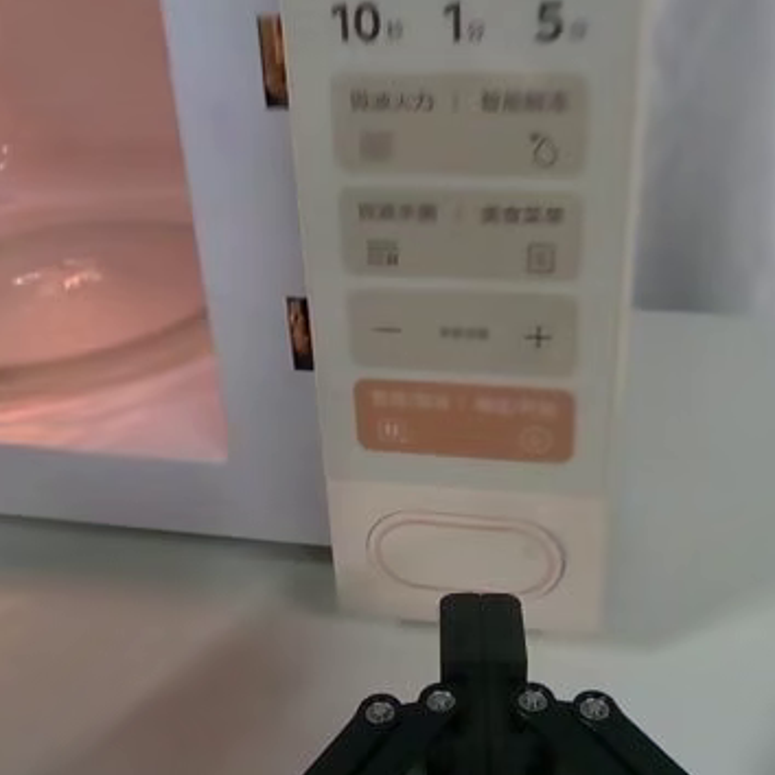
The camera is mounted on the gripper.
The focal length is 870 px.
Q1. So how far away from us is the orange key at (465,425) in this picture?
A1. 23.1 cm

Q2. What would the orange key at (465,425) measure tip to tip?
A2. 5.9 cm

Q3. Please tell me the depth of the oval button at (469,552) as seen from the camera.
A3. 25.1 cm

